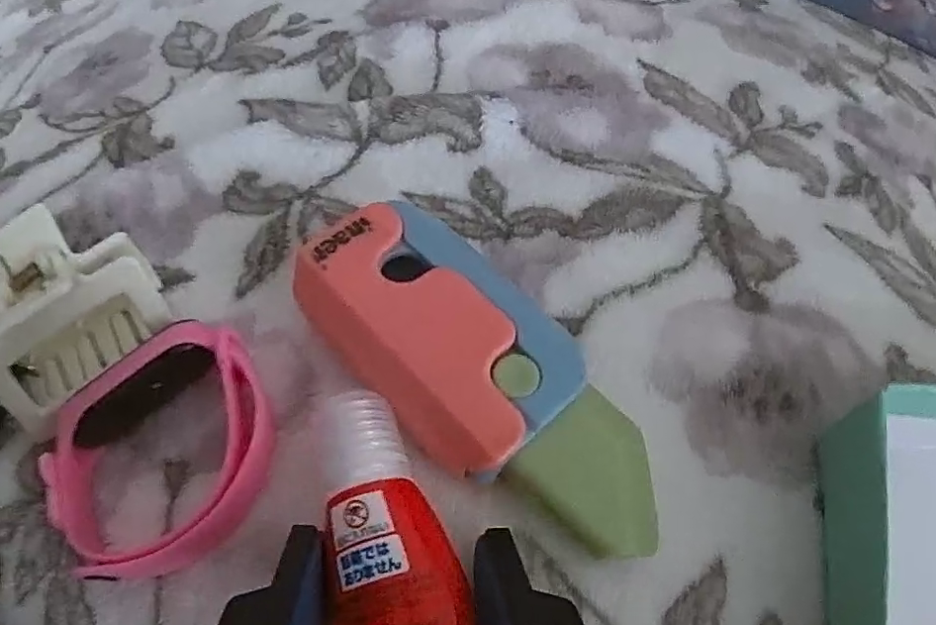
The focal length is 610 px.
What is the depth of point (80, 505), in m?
0.133
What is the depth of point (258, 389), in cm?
13.4
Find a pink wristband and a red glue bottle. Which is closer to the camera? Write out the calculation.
Pink wristband: at (165, 459), depth ≈ 14.4 cm
Red glue bottle: at (403, 622), depth ≈ 10.3 cm
Comparison: 10.3 < 14.4
Closer: red glue bottle
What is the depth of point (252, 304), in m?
0.162
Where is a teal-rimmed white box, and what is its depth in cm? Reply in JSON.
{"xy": [858, 478], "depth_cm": 10.6}
